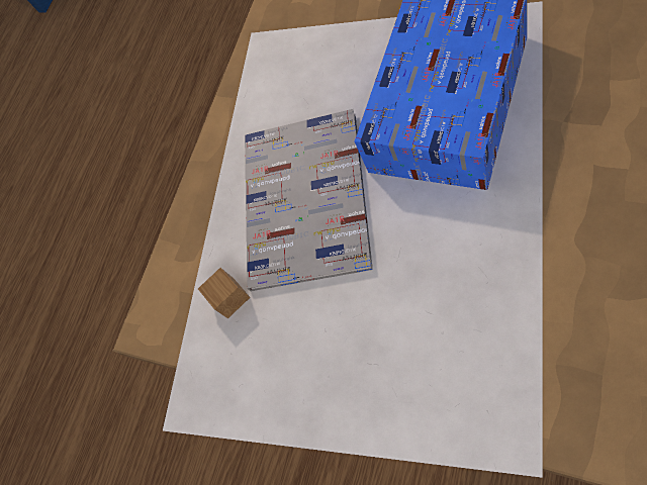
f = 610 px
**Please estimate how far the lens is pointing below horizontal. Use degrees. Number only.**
61

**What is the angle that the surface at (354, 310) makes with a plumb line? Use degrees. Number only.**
90

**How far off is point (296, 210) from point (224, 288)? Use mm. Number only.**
122

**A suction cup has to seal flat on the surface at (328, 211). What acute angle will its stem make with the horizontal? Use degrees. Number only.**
90

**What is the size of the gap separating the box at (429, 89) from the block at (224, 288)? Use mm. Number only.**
195

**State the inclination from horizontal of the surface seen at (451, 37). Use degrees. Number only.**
0

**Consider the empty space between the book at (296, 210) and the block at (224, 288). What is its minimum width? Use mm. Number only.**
5

